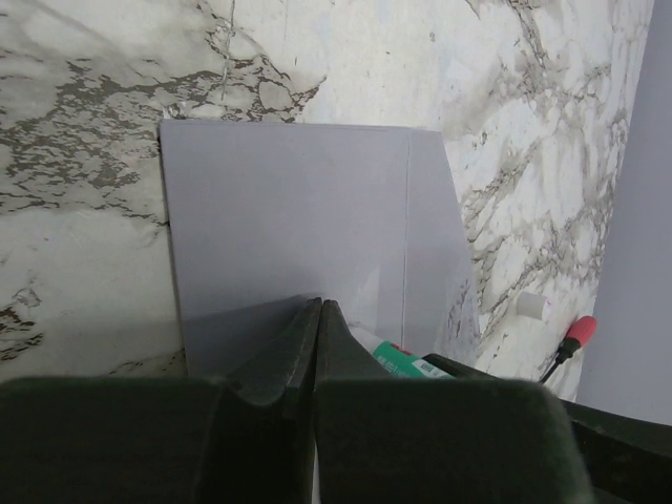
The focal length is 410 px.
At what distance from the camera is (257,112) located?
0.401ft

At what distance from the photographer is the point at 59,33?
0.084 metres

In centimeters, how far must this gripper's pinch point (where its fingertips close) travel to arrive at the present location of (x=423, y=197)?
8.3

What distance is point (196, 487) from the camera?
0.111 ft

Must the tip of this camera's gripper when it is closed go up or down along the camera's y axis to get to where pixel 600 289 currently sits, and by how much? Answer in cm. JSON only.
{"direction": "down", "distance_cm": 3.0}

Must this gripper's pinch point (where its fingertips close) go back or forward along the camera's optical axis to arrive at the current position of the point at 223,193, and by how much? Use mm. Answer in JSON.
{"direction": "back", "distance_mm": 32}

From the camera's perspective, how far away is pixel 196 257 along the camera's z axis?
0.376 ft

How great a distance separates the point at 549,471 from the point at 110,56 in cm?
10.9

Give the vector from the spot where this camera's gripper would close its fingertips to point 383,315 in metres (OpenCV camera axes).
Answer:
(0.027, 0.008, 0.041)

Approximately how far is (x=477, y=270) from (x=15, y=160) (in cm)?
23.9

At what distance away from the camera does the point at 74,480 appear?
0.030 metres

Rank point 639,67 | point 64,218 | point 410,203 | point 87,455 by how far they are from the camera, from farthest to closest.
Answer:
1. point 639,67
2. point 410,203
3. point 64,218
4. point 87,455

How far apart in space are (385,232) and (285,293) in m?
0.060

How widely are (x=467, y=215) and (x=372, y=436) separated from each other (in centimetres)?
22.2

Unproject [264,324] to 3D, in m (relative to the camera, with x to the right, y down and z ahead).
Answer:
(-0.025, 0.022, 0.136)

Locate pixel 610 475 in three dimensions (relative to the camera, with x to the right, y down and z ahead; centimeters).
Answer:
(8.5, 6.9, 12.8)

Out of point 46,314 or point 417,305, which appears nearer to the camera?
point 46,314

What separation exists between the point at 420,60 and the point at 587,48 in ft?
0.890

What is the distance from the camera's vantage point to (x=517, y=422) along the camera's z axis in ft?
0.105

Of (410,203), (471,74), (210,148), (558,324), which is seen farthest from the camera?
(558,324)

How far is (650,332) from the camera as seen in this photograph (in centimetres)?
59.0

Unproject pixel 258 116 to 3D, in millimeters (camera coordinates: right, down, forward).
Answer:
(-24, -42, 122)

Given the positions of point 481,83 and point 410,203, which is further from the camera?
point 481,83

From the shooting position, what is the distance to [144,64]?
0.317 feet

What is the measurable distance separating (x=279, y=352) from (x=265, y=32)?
0.091 metres

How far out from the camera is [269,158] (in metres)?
0.127

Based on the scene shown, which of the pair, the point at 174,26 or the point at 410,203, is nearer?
the point at 174,26
